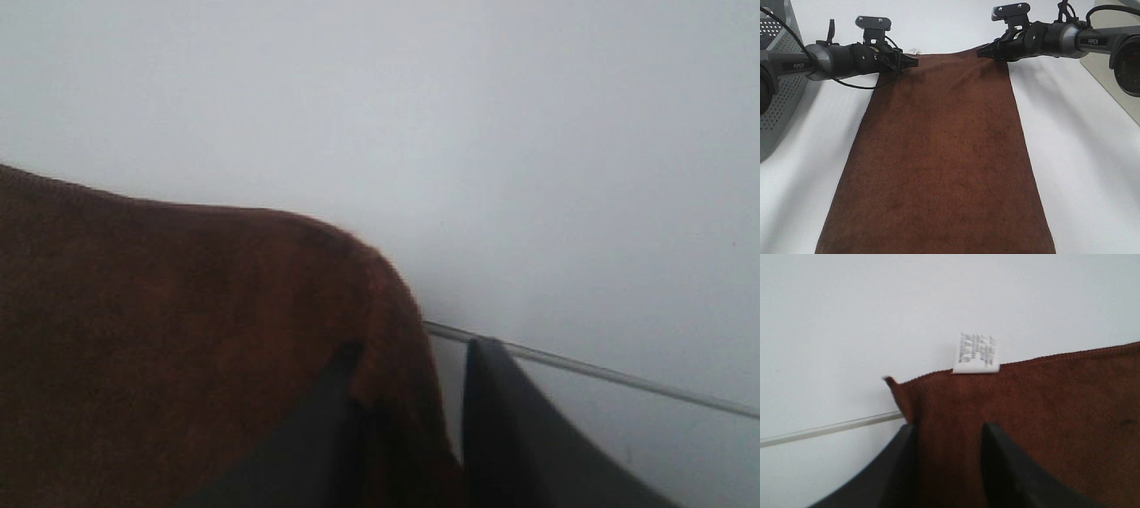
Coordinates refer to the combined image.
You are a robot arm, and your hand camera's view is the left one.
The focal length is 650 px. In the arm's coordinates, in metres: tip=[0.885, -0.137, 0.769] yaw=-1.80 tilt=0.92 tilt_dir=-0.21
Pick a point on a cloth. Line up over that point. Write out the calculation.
Cloth: pixel (170, 360)
Spot straight below the gripper: (418, 462)
Gap right in the picture: about -0.074 m
Gap up in the picture: about 0.032 m
Picture right, in the arm's axes = (cos(yaw), sin(yaw)) = (cos(-1.80), sin(-1.80)) = (-0.227, -0.974)
Picture up, in the arm's axes = (-sin(yaw), cos(yaw)) = (0.974, -0.227)
Move = gap right * picture right + gap up * picture up = -0.074 * (-0.227, -0.974) + 0.032 * (0.974, -0.227) = (0.048, 0.065) m
Target = tip + move = (0.885, -0.137) + (0.048, 0.065) = (0.933, -0.072) m
Distance to move = sqrt(0.048^2 + 0.065^2) = 0.081 m
Lined up to begin with (within 0.02 m)? 0.081 >= 0.02, so no
